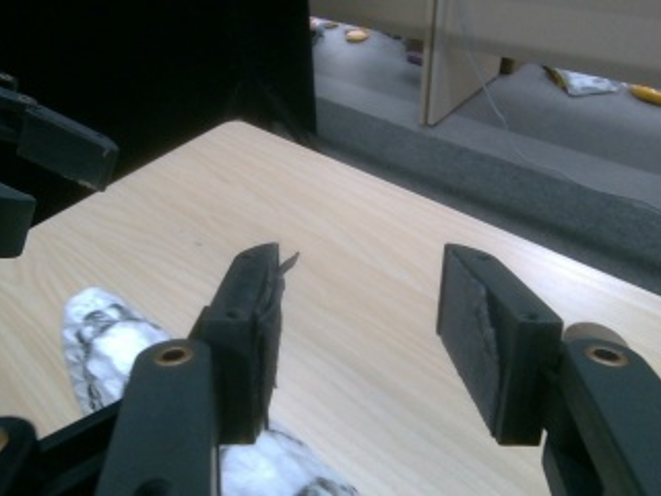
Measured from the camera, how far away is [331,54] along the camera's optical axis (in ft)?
7.877

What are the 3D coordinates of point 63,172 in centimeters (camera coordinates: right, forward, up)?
(-12.4, 20.3, 3.5)

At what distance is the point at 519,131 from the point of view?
1743 millimetres

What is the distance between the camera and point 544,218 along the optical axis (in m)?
1.398

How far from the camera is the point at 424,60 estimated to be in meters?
1.625

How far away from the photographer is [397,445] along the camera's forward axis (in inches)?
12.36

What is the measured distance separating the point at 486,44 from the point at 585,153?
53.0 centimetres

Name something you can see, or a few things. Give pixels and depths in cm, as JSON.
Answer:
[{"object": "cloth", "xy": [104, 333], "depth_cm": 15.5}]

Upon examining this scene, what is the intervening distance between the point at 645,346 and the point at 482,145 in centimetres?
145.1

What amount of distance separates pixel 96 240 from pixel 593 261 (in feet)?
4.144

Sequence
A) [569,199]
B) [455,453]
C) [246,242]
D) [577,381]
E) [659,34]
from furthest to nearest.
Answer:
[569,199], [659,34], [246,242], [455,453], [577,381]

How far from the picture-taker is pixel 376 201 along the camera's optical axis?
50.8 centimetres

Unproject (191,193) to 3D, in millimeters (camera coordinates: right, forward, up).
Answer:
(-170, 542, 67)

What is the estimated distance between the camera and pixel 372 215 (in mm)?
491

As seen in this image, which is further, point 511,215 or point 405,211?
point 511,215

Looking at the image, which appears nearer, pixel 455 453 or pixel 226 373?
pixel 226 373

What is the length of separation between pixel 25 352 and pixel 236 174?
0.972 feet

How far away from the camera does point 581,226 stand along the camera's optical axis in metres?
1.361
